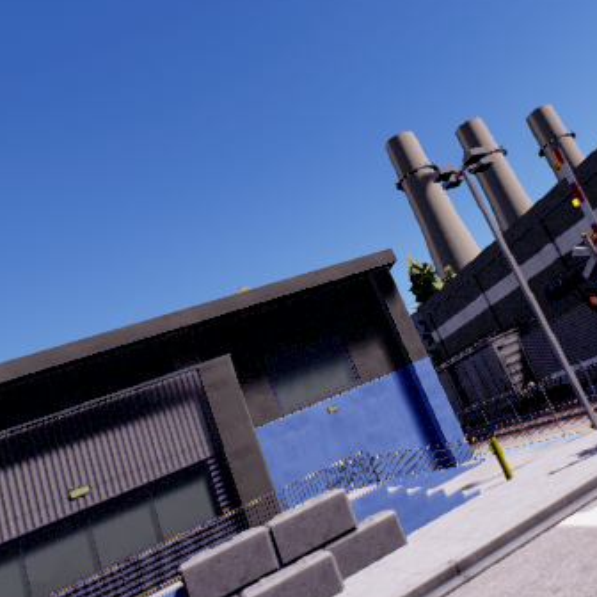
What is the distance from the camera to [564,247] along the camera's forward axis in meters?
31.1

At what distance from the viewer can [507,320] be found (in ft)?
126

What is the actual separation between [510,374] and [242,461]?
20.3 m

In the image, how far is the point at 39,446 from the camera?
16.4 metres

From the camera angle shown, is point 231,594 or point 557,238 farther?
point 557,238

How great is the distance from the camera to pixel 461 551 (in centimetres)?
1120

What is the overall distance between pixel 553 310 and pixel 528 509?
24785 millimetres

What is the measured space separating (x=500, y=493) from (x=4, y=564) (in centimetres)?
1221

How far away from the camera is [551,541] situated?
10.0 meters

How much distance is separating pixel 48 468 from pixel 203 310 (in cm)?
1061

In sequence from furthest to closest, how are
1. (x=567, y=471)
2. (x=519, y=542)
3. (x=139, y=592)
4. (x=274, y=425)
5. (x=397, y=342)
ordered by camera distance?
(x=397, y=342) > (x=274, y=425) > (x=139, y=592) > (x=567, y=471) > (x=519, y=542)

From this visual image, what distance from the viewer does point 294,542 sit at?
45.9 ft

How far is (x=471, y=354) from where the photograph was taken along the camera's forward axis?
1366 inches

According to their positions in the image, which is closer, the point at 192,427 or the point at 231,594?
the point at 231,594

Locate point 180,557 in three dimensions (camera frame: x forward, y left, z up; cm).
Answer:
(1604, 282, -652)

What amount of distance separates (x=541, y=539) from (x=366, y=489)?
21.6 feet

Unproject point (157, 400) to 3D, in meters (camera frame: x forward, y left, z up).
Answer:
(17.22, 3.77, -2.75)

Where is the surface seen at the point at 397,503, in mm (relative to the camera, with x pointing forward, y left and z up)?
(15601, -2768, -5424)

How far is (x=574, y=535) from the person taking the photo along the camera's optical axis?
9.66m

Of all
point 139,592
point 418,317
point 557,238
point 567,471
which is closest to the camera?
point 567,471

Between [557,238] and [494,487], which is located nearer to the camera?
[494,487]

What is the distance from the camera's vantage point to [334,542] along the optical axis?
46.4 feet

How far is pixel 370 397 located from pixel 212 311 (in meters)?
8.19
